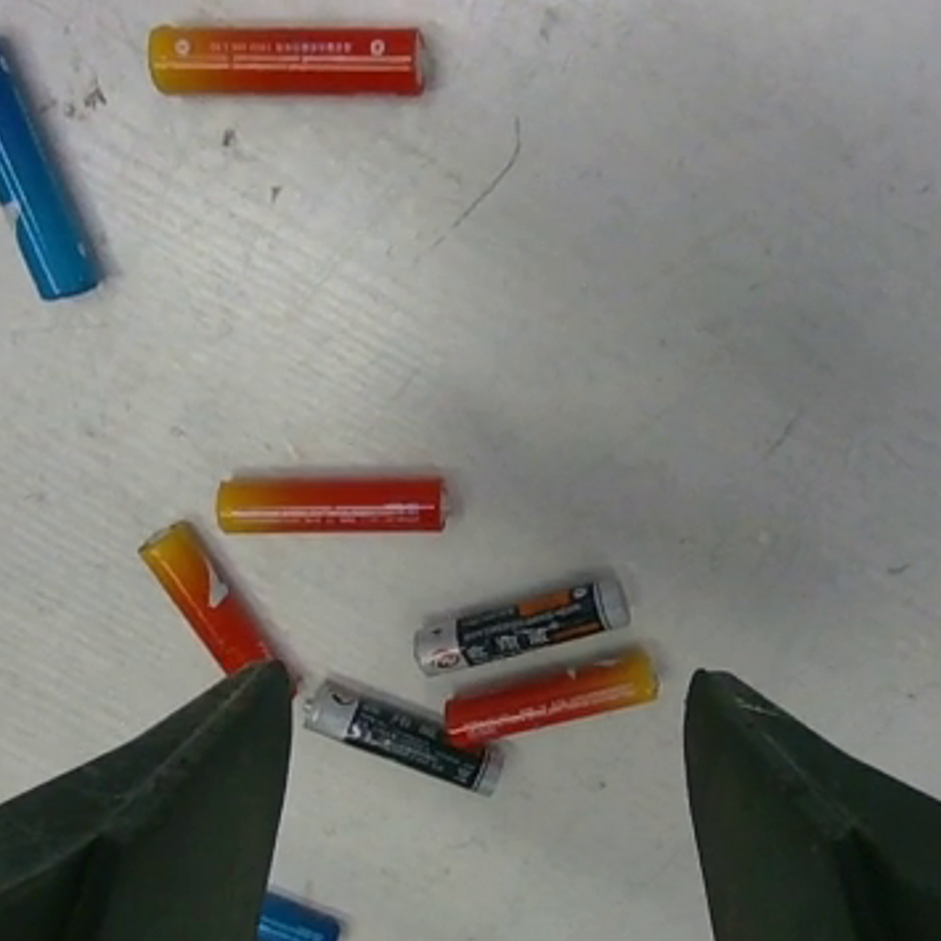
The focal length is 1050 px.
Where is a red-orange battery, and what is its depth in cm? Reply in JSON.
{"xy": [555, 695], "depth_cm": 20.8}
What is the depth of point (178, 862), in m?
0.10
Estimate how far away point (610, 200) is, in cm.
17.5
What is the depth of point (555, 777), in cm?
22.7
